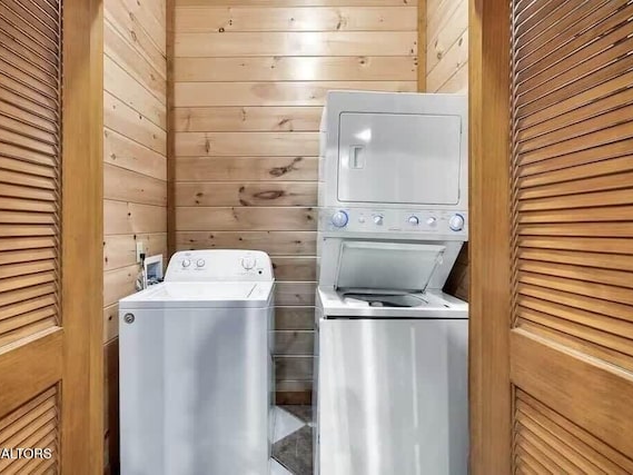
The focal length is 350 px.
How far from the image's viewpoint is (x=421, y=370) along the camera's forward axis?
1.49 meters

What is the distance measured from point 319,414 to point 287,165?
155 cm

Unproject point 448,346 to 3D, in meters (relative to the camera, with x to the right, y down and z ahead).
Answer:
(0.56, 0.46, 1.50)

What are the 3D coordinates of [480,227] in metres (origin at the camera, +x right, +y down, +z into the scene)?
(0.49, -0.03, 1.08)

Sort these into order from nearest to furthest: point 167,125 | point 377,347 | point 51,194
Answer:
1. point 51,194
2. point 377,347
3. point 167,125

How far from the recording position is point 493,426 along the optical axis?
1056mm

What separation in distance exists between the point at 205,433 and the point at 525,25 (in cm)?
187

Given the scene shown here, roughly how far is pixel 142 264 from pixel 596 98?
2.00 meters

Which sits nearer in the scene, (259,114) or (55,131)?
(55,131)

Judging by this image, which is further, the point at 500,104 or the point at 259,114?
the point at 259,114

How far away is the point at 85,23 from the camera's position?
1021mm

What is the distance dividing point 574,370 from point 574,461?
0.20 meters

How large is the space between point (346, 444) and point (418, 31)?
248 cm

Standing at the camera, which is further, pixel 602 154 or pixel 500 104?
pixel 500 104

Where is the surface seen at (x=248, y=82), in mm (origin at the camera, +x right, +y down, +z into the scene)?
(-464, -1051, 2362)

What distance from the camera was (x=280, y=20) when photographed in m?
2.36

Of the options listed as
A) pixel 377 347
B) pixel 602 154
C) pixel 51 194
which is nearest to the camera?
pixel 602 154

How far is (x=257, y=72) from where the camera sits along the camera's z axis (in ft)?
7.76

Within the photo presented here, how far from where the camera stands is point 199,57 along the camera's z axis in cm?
235

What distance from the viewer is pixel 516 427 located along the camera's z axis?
3.26 feet

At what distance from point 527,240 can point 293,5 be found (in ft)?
7.34

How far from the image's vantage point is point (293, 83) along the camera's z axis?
2371 millimetres

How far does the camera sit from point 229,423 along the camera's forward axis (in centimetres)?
155
